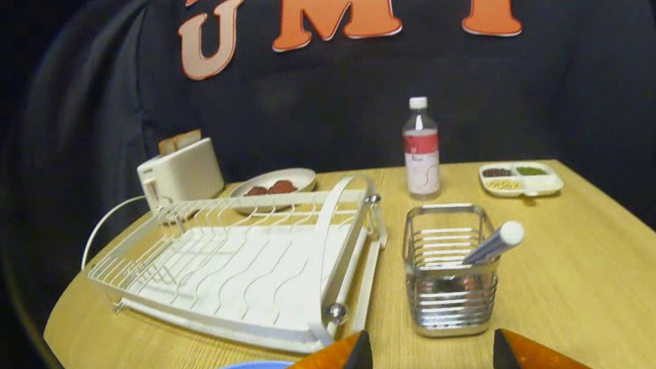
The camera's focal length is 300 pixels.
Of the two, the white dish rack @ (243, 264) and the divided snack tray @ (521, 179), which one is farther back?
The divided snack tray.
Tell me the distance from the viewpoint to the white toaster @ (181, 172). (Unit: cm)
60.2 cm.
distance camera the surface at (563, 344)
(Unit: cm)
15.0 cm.
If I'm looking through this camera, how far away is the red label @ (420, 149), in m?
0.449 m.
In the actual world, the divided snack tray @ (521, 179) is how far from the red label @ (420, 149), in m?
0.200 m.
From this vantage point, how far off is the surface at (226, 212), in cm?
60.5 cm.
